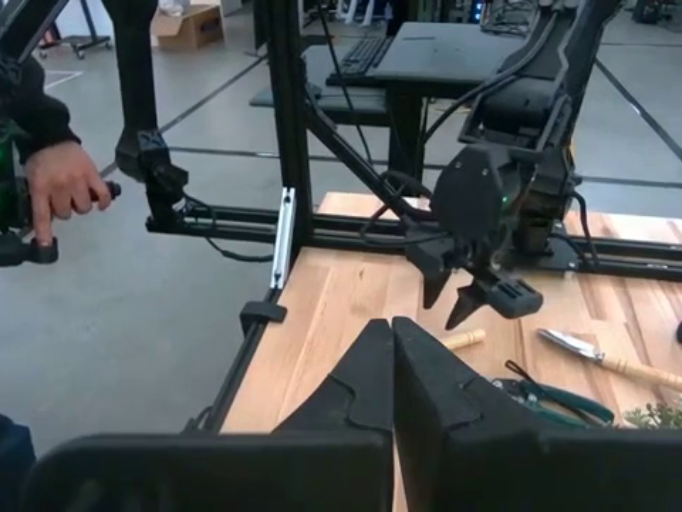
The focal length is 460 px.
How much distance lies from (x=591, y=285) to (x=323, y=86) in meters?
0.846

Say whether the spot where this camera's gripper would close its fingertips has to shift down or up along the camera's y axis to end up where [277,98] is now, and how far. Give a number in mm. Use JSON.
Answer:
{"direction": "up", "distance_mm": 231}

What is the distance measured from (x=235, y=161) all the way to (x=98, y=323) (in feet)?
5.006

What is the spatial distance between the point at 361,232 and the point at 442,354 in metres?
0.669

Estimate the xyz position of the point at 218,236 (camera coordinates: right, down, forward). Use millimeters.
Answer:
(-213, -33, 804)

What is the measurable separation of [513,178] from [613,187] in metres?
2.691

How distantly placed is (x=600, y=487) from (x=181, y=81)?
5023mm

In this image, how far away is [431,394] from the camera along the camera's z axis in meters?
0.070

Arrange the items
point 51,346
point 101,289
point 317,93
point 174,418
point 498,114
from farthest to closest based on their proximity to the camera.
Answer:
1. point 101,289
2. point 51,346
3. point 174,418
4. point 317,93
5. point 498,114

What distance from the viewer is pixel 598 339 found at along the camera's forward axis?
0.583m

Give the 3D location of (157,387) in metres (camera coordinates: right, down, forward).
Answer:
(-0.629, 0.450, 1.573)

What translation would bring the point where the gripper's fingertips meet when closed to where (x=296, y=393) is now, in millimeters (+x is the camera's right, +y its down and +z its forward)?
(-64, 140, 426)

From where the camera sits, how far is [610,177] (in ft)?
8.954

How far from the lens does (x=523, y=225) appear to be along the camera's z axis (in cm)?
67.7

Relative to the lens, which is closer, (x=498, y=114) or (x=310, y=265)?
(x=498, y=114)

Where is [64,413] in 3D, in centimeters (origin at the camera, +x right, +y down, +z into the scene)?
(-90.6, 51.5, 150.3)

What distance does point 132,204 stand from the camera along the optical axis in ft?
8.620

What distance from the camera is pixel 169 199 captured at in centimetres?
78.0

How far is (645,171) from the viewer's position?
109.39 inches

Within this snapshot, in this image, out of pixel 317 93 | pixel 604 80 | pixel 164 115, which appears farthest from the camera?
pixel 604 80

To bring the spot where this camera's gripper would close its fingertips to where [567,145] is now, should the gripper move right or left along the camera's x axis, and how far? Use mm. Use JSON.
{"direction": "right", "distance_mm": 290}

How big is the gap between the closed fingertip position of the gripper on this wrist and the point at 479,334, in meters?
0.513

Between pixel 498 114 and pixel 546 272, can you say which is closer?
pixel 498 114

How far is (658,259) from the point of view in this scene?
2.280 feet

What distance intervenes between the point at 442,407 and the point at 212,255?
7.284 feet

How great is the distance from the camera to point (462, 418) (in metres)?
0.061
